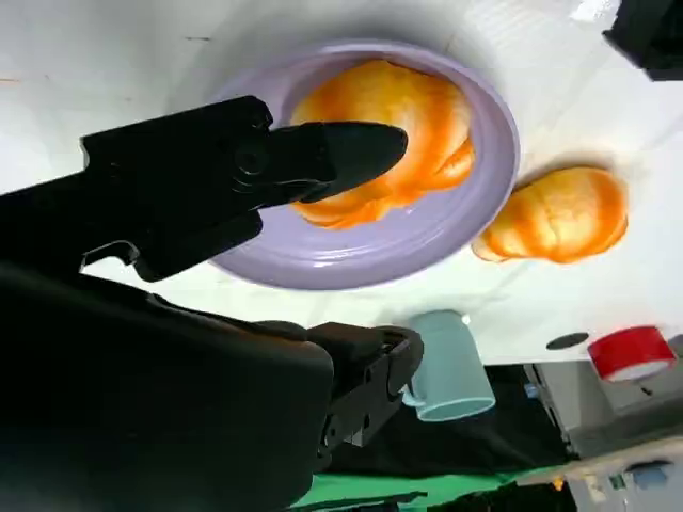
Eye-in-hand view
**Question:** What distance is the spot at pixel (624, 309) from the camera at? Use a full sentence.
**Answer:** The distance between the lens and the spot at pixel (624, 309) is 50.4 centimeters.

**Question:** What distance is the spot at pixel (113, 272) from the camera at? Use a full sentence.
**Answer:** The distance between the lens and the spot at pixel (113, 272) is 27.5 centimeters.

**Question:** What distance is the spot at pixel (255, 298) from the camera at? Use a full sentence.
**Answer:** The distance between the lens and the spot at pixel (255, 298) is 35.6 centimeters.

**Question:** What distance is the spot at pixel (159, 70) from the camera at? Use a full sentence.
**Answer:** The distance between the lens and the spot at pixel (159, 70) is 18.5 centimeters.

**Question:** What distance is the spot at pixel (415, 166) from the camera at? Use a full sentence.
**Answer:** The distance between the lens and the spot at pixel (415, 166) is 19.4 centimeters.

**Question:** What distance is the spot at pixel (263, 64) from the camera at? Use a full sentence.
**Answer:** The distance between the lens and the spot at pixel (263, 64) is 16.5 centimeters.

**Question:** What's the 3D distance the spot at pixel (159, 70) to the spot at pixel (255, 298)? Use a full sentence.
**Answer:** The spot at pixel (159, 70) and the spot at pixel (255, 298) sit about 20.7 centimeters from each other.

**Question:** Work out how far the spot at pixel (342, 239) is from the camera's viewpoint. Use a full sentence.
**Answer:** The distance between the lens and the spot at pixel (342, 239) is 30.1 centimeters.

